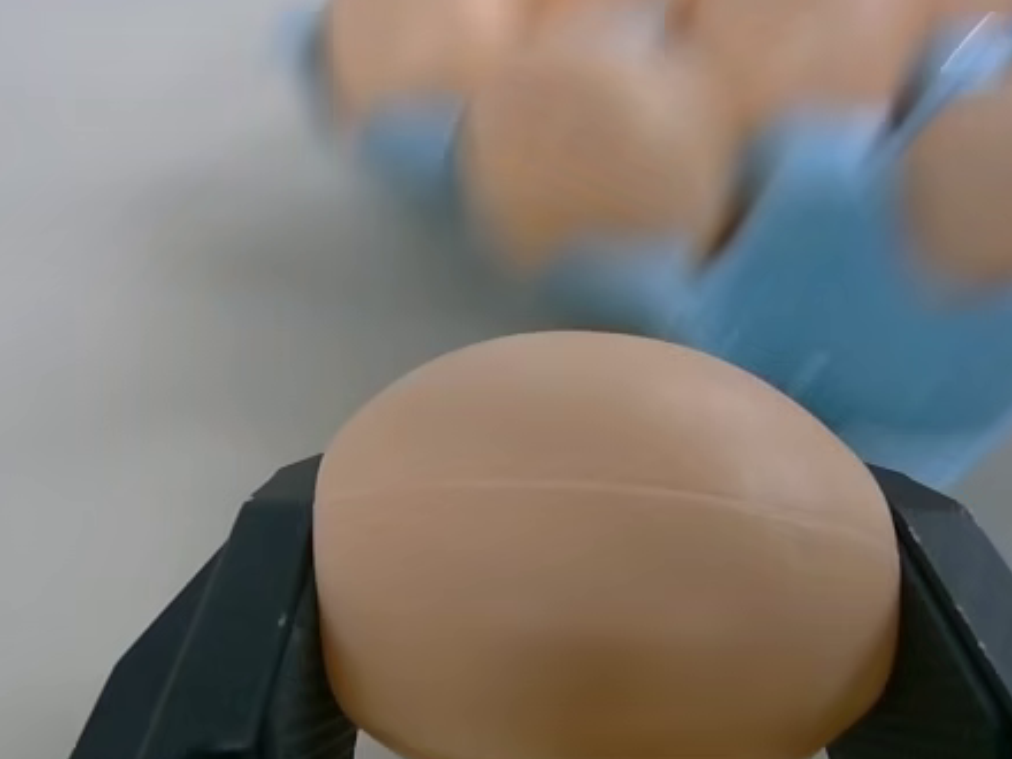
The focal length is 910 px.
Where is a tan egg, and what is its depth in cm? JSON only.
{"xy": [612, 571], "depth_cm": 6.6}
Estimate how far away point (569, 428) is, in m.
0.070
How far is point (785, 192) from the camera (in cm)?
12.5
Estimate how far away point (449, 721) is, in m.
0.067
